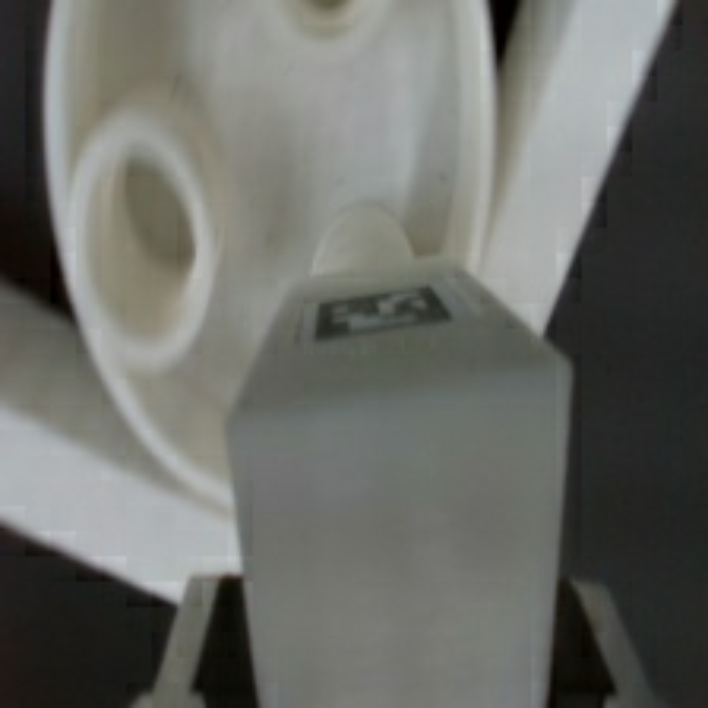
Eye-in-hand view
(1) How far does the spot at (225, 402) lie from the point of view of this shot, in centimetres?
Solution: 15.1cm.
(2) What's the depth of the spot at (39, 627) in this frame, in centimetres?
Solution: 18.2cm.
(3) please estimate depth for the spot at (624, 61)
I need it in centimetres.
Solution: 11.4cm.
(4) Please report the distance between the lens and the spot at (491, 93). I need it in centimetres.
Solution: 11.4cm.
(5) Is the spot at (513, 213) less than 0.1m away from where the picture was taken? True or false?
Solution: False.
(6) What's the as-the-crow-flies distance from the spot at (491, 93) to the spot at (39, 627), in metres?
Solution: 0.185m.
